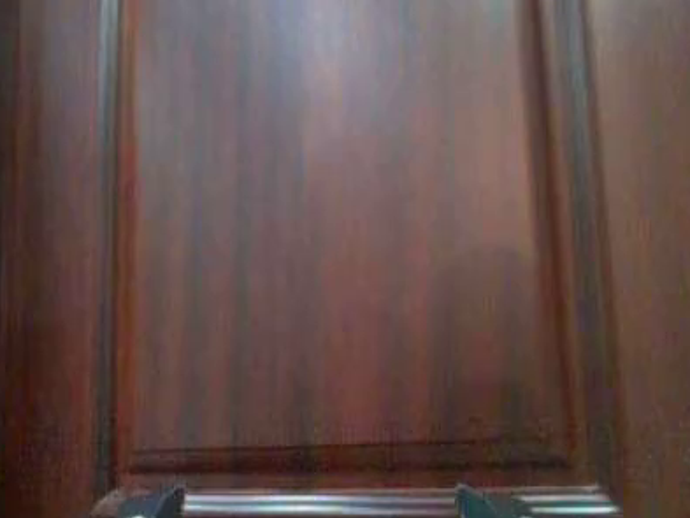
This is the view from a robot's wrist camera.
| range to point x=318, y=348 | 48.3cm |
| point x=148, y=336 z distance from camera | 52.7cm |
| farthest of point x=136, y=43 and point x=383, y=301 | Point x=136, y=43 |
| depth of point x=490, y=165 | 47.1cm |
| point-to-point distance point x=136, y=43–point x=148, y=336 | 23.0cm |
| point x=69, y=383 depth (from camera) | 54.0cm |
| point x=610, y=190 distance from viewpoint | 44.6cm |
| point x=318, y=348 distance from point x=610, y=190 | 24.0cm |
